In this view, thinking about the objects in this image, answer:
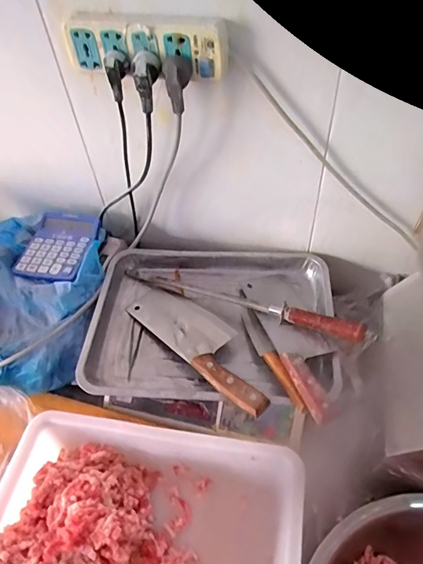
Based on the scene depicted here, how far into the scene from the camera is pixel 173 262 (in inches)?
32.23

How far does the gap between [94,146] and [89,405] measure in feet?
1.488

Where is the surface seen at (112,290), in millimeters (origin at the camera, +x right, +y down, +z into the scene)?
(-177, 15, 760)

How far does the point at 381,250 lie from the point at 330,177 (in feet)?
0.566

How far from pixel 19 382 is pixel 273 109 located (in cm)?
60.5

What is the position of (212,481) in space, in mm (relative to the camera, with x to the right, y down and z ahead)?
(1, 294, 623)

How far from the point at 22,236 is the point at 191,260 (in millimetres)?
336

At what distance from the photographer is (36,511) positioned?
0.529m

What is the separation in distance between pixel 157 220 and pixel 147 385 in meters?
0.329

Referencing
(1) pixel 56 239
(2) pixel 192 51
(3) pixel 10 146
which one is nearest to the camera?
(2) pixel 192 51

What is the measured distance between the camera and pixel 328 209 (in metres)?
0.695

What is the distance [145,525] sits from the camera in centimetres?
57.9

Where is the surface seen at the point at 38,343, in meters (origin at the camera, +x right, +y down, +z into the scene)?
(-0.292, 0.104, 0.717)

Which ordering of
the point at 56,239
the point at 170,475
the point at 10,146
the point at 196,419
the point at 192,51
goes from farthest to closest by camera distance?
the point at 10,146 > the point at 56,239 > the point at 196,419 > the point at 170,475 > the point at 192,51

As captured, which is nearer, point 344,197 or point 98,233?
point 344,197

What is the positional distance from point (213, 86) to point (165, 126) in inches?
3.93

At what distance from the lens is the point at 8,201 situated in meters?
1.147

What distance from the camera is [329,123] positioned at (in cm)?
57.9

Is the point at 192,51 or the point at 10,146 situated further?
the point at 10,146

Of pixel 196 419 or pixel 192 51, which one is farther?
pixel 196 419

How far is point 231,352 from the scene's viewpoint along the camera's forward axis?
2.308 ft

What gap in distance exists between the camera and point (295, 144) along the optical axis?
0.617 metres

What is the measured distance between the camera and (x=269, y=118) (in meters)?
0.597
